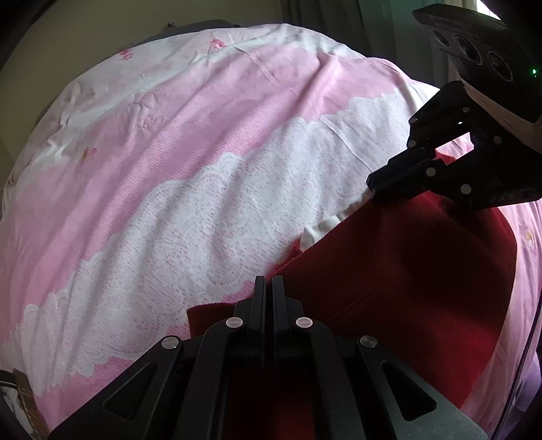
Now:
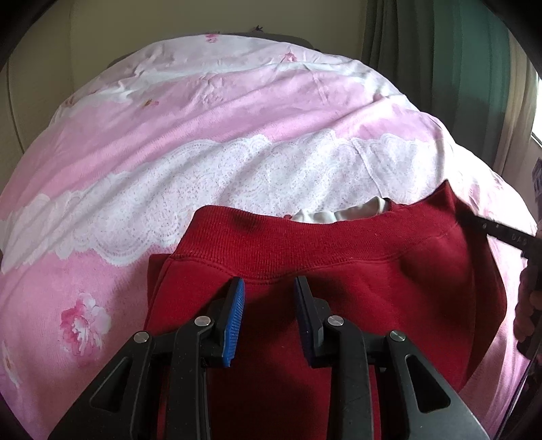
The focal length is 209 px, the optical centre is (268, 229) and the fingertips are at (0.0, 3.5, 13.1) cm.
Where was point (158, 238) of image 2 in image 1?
[170, 318]
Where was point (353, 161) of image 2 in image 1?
[333, 145]
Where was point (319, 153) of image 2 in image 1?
[296, 150]
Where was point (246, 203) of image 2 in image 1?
[244, 243]
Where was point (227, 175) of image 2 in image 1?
[210, 218]
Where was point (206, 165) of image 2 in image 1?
[182, 217]
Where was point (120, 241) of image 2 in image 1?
[136, 339]
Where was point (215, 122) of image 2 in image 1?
[166, 151]
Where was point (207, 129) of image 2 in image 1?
[161, 165]
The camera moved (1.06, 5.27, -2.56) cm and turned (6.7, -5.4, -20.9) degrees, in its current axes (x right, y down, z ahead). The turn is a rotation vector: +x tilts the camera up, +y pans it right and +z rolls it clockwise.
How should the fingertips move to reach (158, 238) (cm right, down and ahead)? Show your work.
In image 1: (170, 318)
Lens distortion: too large to triangulate
Depth ≈ 17.4 cm
Right of the camera ≈ -10.2 cm
Down from the camera ≈ 0.8 cm
From the fingertips = (right, down, depth) - fingertips = (-10.2, 0.8, 17.4) - (0.0, 3.5, 13.1) = (-10.2, -2.7, 4.3) cm
Between the fingers? no
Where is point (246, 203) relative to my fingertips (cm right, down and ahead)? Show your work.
In image 1: (244, 243)
Lens distortion: small
With the camera's turn undone = (244, 243) rotated by (-6.7, 5.4, 20.9) degrees = (255, 261)
Shift in y = 261 - 203 = 58 px
Pixels from centre = 261 - 229 = 32 px
Depth = (focal length × move down - pixels from centre × move ahead) / shift = (209 × 5.27 - 32 × (-2.56)) / 58 = (1101.43 - (-81.92)) / 58 = 1183.35 / 58 = 20.4 cm
Right of the camera = (x - centre x) × depth / focal length = (246 - 268) × 20.4 / 209 = -2.1 cm
Down from the camera = (y - centre y) × depth / focal length = (203 - 229) × 20.4 / 209 = -2.5 cm
From the fingertips = (right, down, depth) - fingertips = (-2.1, -2.5, 20.4) - (0.0, 3.5, 13.1) = (-2.1, -6.0, 7.3) cm
Between the fingers? no
